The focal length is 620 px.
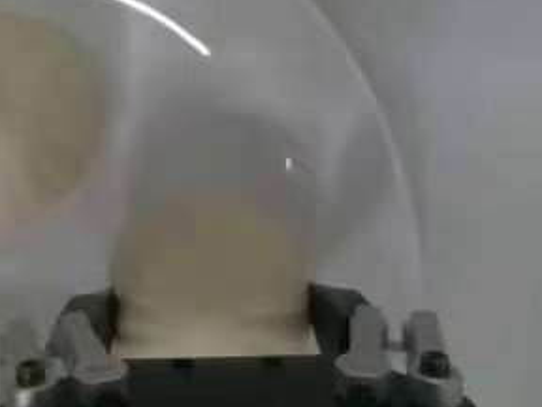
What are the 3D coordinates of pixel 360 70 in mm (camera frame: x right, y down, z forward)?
(34, -51, 242)

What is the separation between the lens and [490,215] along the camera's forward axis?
27.8 centimetres

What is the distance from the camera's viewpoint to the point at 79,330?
0.172 metres

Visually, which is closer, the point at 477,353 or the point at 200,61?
the point at 200,61

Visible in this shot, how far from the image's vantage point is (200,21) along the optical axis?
0.774 feet

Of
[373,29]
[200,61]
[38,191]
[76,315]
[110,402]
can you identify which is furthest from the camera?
[373,29]

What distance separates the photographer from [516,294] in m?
0.279

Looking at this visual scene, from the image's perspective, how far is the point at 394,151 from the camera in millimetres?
246

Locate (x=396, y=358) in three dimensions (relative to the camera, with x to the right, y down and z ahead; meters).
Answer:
(0.033, 0.041, 0.174)

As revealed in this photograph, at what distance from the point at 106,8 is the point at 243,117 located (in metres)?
0.067

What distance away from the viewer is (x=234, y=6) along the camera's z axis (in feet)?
0.770

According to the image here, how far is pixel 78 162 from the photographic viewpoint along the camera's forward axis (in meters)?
0.223

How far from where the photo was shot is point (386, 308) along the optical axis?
0.249m

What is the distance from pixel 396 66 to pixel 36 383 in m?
0.194

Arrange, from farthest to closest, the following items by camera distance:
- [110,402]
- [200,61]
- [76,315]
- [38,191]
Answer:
[200,61] > [38,191] > [76,315] > [110,402]

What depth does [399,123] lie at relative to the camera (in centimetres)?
26.8

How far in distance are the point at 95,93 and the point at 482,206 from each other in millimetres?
169

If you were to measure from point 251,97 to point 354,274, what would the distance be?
0.262ft

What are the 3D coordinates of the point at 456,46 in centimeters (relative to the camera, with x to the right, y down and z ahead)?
(8.0, -6.9, 27.6)

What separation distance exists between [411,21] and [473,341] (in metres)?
0.138

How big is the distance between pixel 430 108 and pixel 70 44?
0.152m

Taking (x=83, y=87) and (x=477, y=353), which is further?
(x=477, y=353)

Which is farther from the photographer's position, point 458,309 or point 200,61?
point 458,309
